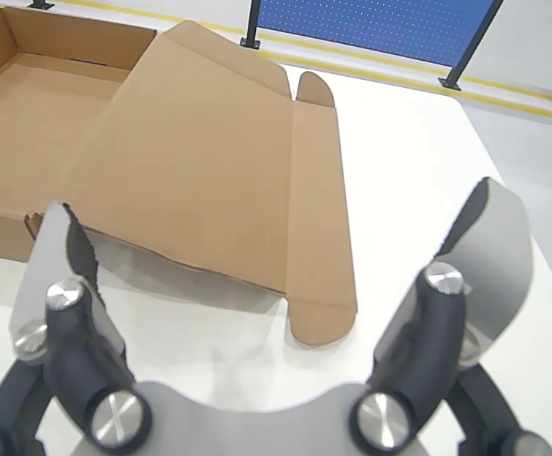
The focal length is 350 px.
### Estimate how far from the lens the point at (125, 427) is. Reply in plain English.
It's about 5.8cm away.

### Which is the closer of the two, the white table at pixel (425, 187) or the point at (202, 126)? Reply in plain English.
Closer: the point at (202, 126)

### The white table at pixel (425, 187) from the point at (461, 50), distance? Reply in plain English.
That's roughly 244.5cm.

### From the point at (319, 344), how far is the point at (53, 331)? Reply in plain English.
They're about 23.3cm apart.

